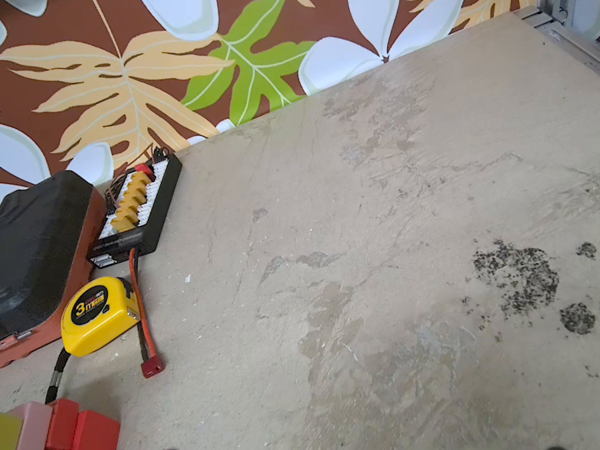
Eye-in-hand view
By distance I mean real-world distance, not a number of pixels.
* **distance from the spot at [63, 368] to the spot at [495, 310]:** 34.0 centimetres
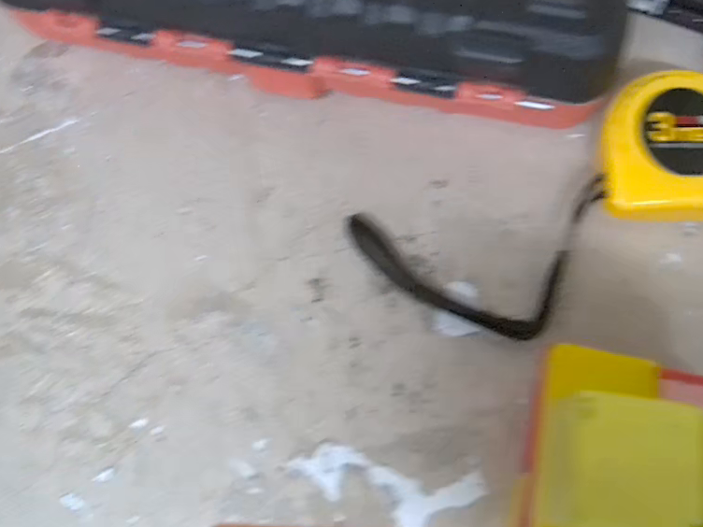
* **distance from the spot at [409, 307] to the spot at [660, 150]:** 11.0 centimetres
